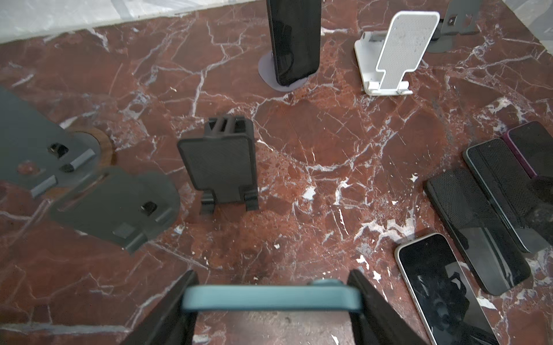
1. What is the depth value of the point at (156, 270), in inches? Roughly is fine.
9 inches
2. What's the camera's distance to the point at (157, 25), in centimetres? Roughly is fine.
34 centimetres
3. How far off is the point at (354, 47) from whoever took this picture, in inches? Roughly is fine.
14 inches
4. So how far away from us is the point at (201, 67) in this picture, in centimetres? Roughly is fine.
32 centimetres
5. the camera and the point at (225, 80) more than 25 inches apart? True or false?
false
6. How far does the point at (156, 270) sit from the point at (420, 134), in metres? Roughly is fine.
0.41 metres
